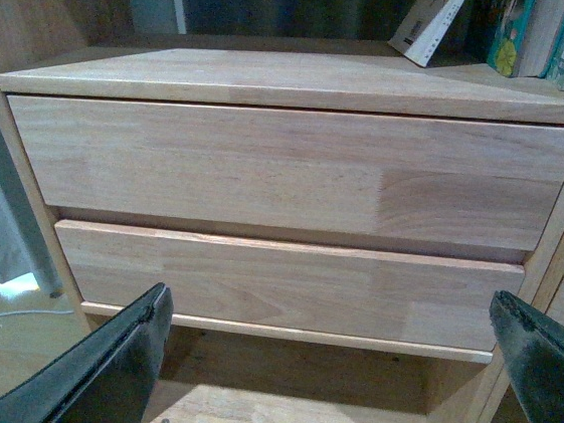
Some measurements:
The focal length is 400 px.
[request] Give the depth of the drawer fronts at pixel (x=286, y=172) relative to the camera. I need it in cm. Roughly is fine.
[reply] Roughly 41 centimeters from the viewpoint.
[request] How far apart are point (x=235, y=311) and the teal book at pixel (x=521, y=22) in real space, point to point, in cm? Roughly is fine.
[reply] Estimated: 45 centimeters.
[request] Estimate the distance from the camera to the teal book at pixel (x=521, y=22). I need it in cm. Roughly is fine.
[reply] Somewhere near 38 centimeters.
